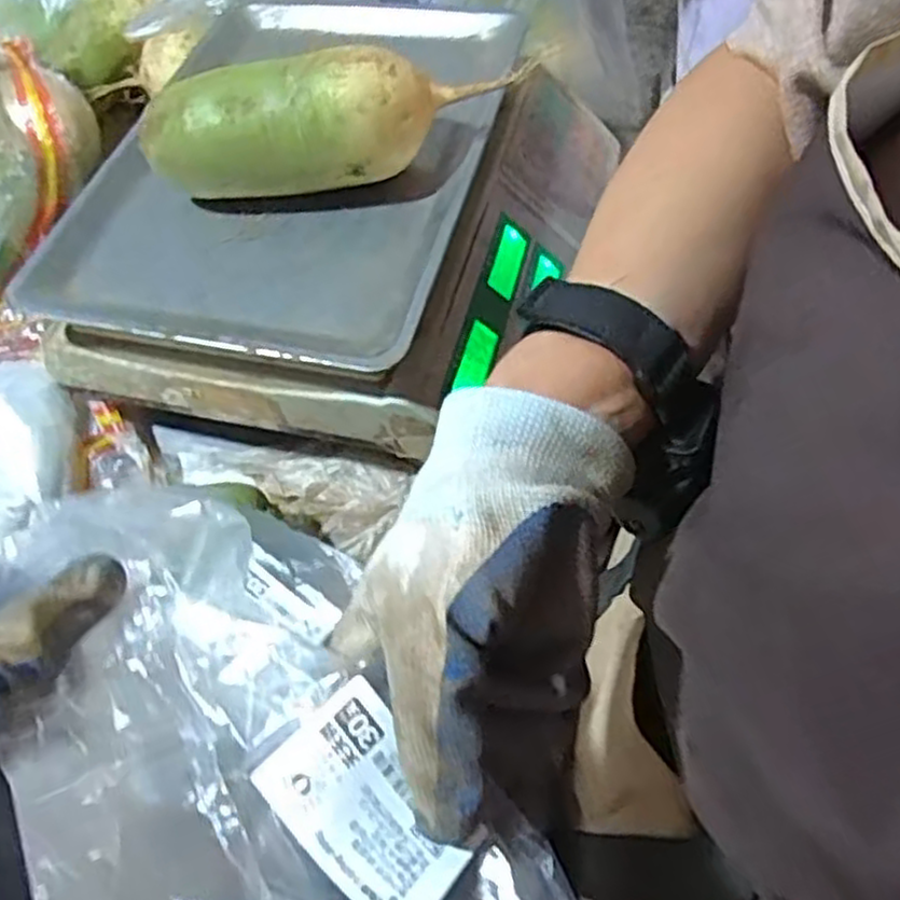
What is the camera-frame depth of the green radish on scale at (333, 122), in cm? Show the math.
Opposite edges: (137, 132), (532, 66)
True size across the line of sight ≈ 23.9 cm
Size in the image = sqrt((532 - 137)^2 + (132 - 66)^2) = 400 px
Focal length ≈ 790 px
Depth = focal length * true size / size in the image = 790 * 23.9 / 400 = 47.2 cm
